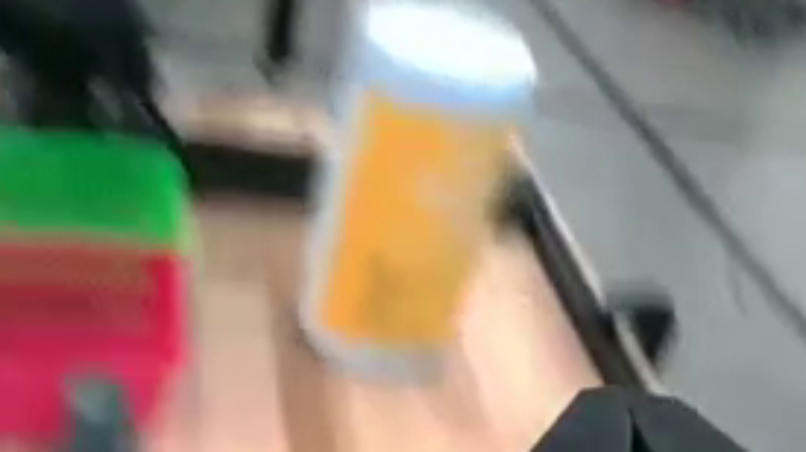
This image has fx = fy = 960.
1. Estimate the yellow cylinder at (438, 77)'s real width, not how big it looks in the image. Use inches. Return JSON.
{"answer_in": 4.1}
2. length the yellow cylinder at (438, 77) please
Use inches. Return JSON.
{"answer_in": 9.3}
